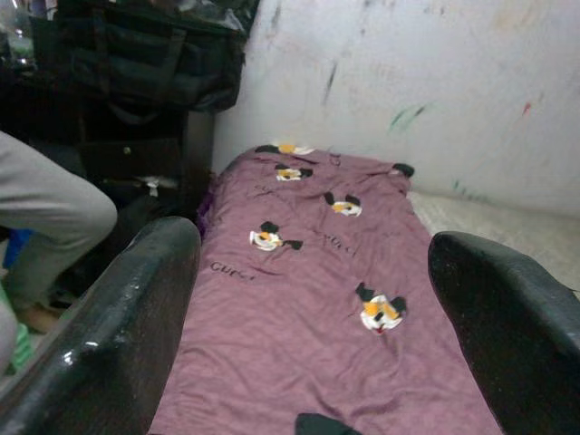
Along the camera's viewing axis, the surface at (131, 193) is 104 cm out.
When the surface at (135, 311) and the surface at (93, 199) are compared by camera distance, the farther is the surface at (93, 199).
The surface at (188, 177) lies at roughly 111 cm from the camera.
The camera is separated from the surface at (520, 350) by 7 cm.
